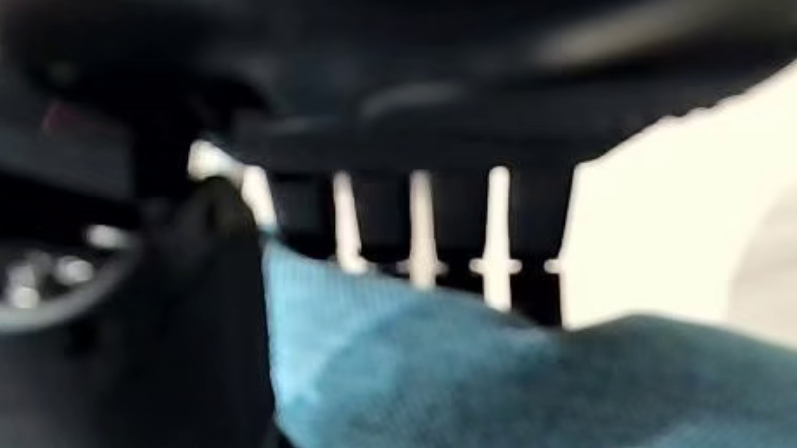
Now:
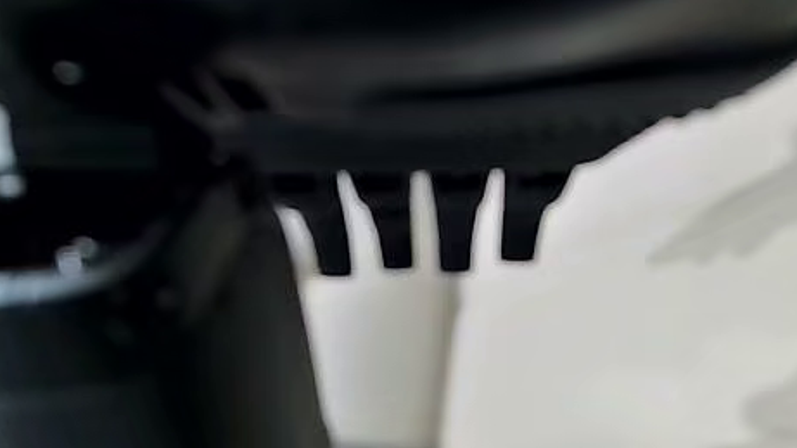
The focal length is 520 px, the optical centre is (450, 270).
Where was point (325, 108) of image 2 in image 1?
on the gripper
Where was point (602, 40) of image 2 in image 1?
on the gripper
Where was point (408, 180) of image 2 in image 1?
on the gripper
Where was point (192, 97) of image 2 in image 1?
on the gripper
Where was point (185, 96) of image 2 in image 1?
on the gripper
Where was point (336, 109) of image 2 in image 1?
on the gripper
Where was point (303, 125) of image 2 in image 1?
on the gripper
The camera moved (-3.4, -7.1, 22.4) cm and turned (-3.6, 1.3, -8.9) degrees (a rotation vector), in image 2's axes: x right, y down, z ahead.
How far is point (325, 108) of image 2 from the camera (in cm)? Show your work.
Same point in image 1: it moves with the camera, so can't triangulate
Depth by eye ≈ 6.7 cm
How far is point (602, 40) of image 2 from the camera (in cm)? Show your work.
Same point in image 1: it moves with the camera, so can't triangulate
Depth by eye ≈ 6.0 cm
